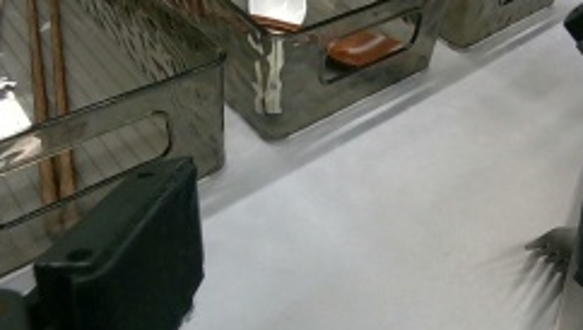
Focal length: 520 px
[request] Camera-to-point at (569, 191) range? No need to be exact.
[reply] It's 305 millimetres away.
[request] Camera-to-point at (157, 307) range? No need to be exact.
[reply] It's 81 millimetres away.
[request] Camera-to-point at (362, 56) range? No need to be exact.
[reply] It's 359 millimetres away.
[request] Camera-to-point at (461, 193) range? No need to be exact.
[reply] It's 300 millimetres away.
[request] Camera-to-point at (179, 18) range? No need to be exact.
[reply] It's 272 millimetres away.
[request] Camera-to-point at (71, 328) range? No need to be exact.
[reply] It's 67 millimetres away.
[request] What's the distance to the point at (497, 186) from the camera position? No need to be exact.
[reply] The point at (497, 186) sits about 305 millimetres away.
